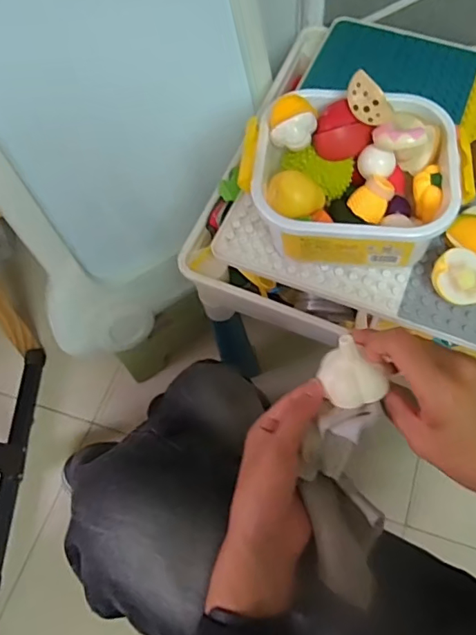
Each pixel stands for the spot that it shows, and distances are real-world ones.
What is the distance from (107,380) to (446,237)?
2.359 ft

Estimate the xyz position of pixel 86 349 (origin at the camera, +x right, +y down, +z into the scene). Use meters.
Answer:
(-0.224, 0.047, 0.814)

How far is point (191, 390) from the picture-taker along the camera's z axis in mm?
488

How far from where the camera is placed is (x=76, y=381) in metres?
1.034

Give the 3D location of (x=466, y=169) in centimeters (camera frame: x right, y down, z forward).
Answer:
(21.3, -13.8, 44.3)

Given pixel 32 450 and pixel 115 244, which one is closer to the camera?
pixel 115 244

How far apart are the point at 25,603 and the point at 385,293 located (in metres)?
0.824

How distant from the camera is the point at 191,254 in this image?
0.594 meters

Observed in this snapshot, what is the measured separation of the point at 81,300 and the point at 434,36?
2.066 ft

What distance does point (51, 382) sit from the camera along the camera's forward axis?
3.398 ft

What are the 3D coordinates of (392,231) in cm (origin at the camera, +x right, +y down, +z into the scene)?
(14.4, -8.1, 45.7)

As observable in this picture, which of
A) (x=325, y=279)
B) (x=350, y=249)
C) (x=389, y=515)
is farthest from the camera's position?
(x=389, y=515)

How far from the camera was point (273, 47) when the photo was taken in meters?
0.752

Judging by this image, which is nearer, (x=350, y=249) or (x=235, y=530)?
(x=235, y=530)

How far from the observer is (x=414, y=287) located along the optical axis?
513 millimetres

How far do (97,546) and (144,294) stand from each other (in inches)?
19.71

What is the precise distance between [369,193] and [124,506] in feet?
1.131

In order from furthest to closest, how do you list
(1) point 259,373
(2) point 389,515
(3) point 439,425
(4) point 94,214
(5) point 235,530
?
(1) point 259,373 > (2) point 389,515 > (4) point 94,214 > (5) point 235,530 > (3) point 439,425

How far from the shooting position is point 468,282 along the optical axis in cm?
48.0

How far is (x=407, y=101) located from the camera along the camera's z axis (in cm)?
48.1

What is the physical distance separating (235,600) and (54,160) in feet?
1.839

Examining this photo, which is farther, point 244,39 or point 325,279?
point 244,39

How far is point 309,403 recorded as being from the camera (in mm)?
362
